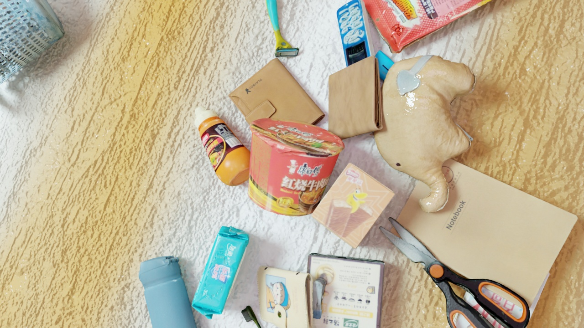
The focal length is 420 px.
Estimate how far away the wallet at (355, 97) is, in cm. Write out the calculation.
Opposite edges: (355, 62), (355, 136)
Actual size parallel to the image plane ≈ 11.3 cm
Apparent size = 136 - 62 = 74 px
Depth = focal length × actual size / apparent size = 420 × 11.3 / 74 = 64.1 cm
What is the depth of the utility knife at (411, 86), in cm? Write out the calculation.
Opposite edges: (379, 77), (473, 139)
Actual size parallel to the image plane ≈ 17.6 cm
Apparent size = √((473 - 379)² + (139 - 77)²) = 113 px
Depth = focal length × actual size / apparent size = 420 × 17.6 / 113 = 65.4 cm
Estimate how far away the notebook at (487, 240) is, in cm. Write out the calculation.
Opposite edges: (410, 193), (556, 259)
Actual size parallel to the image plane ≈ 23.1 cm
Apparent size = √((556 - 410)² + (259 - 193)²) = 160 px
Depth = focal length × actual size / apparent size = 420 × 23.1 / 160 = 60.6 cm
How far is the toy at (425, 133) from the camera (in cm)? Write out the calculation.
Opposite edges: (448, 60), (424, 211)
Actual size parallel to the image plane ≈ 22.6 cm
Apparent size = √((448 - 424)² + (211 - 60)²) = 153 px
Depth = focal length × actual size / apparent size = 420 × 22.6 / 153 = 62.0 cm
